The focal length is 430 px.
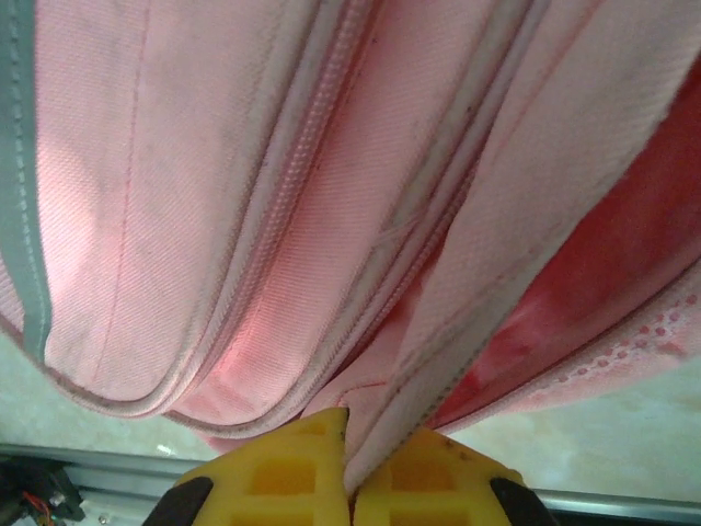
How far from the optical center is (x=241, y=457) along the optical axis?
7.0 cm

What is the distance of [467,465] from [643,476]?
0.17 m

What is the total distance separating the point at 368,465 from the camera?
0.07 m

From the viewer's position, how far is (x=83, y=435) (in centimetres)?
35.6

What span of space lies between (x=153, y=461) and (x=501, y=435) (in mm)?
266

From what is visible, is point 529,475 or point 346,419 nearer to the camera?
point 346,419

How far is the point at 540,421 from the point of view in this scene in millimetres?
192

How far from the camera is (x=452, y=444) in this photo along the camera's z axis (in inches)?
2.88

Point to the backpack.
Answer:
[275,219]

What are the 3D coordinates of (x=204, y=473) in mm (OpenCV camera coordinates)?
(-23, 32, 65)

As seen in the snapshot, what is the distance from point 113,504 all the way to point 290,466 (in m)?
0.43

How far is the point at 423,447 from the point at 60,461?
1.512 feet

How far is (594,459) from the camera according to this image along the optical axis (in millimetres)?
191

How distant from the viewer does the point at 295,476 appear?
0.07m

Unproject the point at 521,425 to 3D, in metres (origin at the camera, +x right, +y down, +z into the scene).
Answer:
(0.078, 0.075, 0.196)

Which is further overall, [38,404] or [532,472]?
[38,404]

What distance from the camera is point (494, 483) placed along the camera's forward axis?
6.1cm

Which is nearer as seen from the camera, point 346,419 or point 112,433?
point 346,419
